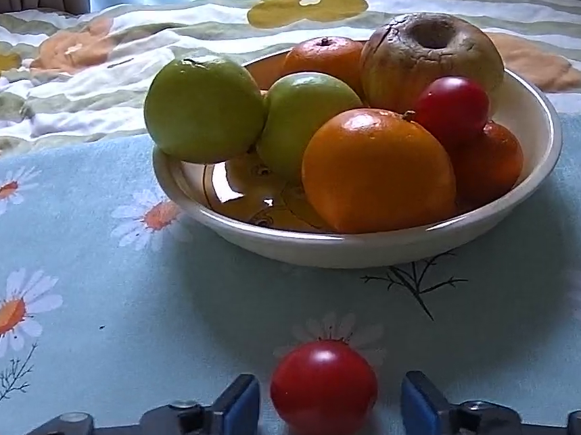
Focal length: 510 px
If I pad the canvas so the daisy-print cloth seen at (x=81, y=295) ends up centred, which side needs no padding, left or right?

Right

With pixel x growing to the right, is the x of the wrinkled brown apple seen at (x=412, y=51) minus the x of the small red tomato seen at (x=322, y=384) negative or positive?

Positive

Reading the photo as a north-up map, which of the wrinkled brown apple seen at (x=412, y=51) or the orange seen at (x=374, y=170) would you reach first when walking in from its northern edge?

The wrinkled brown apple

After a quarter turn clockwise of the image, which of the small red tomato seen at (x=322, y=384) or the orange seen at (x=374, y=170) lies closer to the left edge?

The small red tomato

